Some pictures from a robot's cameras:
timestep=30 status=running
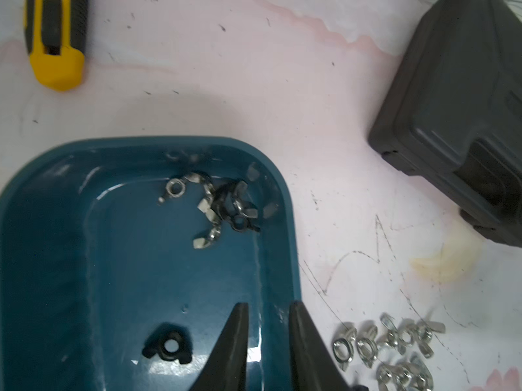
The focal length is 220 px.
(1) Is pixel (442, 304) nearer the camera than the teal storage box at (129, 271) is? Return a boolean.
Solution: False
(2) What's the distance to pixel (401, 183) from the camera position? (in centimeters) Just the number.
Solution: 25.3
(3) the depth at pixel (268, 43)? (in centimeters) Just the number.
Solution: 22.2
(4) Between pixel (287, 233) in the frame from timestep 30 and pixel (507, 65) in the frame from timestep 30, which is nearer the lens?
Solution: pixel (287, 233) in the frame from timestep 30
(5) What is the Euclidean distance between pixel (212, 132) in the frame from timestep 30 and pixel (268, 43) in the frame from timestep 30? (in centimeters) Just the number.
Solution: 10.6
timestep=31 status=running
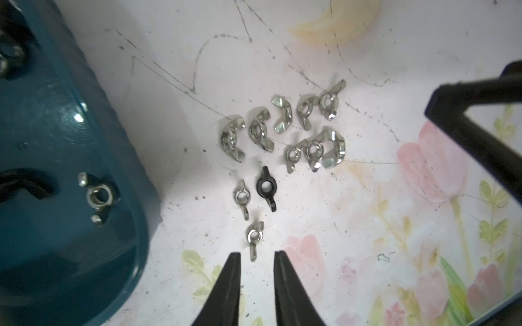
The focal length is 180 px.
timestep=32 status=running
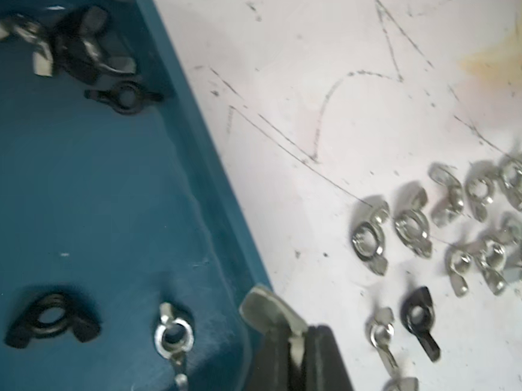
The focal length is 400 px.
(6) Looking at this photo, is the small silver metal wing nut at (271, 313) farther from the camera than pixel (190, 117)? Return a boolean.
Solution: False
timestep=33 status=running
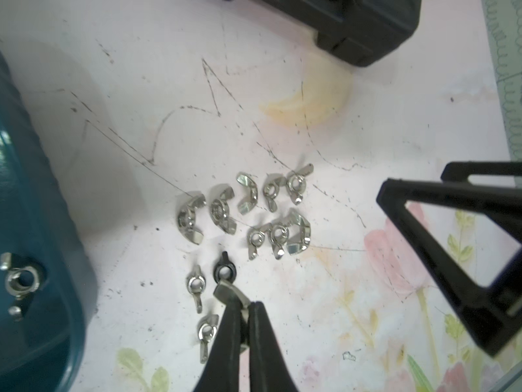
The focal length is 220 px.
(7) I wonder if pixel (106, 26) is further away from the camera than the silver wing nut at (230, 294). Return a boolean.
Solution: True
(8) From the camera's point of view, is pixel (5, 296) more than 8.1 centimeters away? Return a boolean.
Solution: True
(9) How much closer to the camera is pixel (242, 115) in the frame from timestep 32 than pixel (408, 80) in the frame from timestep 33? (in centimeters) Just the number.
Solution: 6.8
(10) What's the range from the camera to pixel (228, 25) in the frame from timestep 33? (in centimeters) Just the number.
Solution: 20.4
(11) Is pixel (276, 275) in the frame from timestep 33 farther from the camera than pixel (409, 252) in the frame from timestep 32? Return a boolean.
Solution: False
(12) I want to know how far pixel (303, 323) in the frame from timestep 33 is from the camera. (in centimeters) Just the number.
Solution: 22.4
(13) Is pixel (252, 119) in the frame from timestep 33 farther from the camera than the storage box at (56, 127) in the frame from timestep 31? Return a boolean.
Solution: True
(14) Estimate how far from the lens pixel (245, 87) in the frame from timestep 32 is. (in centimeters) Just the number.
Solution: 22.1
